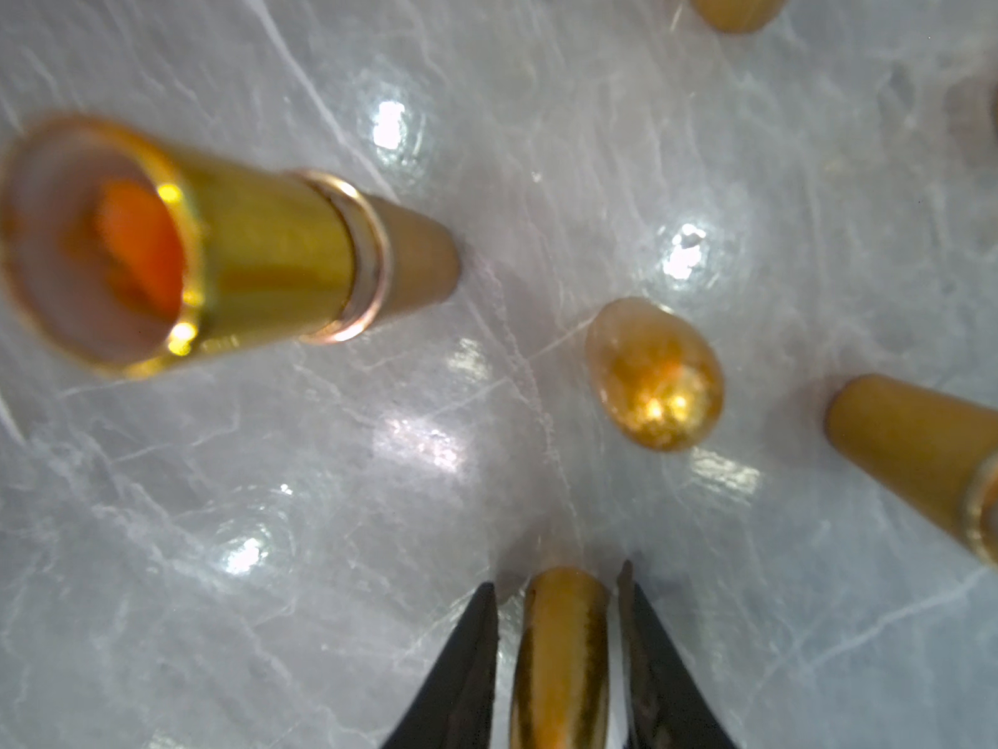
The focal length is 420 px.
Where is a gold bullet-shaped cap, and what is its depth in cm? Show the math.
Location: (561, 677)
Endpoints: (518, 657), (607, 660)
Apparent size = √((607 − 518)² + (660 − 657)²) = 89 px
Physical size ≈ 1.7 cm
Depth = focal length × physical size ÷ apparent size = 420 × 1.7 ÷ 89 = 8.0 cm
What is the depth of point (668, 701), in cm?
6.4
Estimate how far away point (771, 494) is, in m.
0.092
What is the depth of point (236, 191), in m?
0.032
